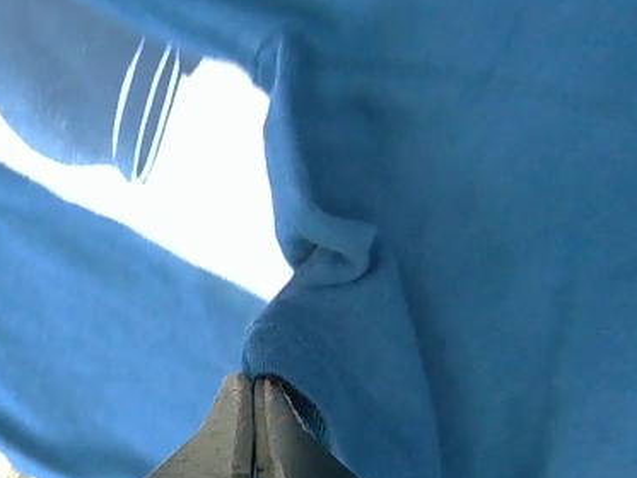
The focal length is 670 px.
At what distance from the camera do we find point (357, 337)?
17.0cm

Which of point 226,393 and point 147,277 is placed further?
point 147,277

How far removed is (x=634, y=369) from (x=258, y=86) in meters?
0.12

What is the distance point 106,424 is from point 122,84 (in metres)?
0.12

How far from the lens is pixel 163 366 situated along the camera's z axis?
0.22 m

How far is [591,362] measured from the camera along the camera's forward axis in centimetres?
18.5

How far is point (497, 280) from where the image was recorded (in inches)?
7.20

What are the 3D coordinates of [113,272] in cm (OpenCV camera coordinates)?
(-6.6, 1.1, 21.2)

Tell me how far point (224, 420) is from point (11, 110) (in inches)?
5.47

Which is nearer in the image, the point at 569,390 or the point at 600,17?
the point at 600,17

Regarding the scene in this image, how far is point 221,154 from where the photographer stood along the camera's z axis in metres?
0.19

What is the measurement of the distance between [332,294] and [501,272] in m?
0.05

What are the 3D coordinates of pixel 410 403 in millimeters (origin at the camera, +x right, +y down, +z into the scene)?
(25, 45, 180)

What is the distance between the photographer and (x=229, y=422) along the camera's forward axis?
109 millimetres

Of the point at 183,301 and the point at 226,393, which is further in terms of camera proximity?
the point at 183,301

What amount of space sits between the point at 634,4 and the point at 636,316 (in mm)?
75

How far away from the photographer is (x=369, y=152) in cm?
18.0

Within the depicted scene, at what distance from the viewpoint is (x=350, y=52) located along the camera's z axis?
0.17m

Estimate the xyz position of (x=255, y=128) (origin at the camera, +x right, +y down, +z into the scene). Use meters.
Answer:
(-0.018, -0.030, 0.185)

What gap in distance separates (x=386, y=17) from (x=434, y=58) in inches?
0.60

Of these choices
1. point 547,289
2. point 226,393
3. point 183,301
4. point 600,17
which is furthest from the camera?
point 183,301

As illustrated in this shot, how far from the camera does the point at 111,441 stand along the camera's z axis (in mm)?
240

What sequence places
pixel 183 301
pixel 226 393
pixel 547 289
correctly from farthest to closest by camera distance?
pixel 183 301, pixel 547 289, pixel 226 393
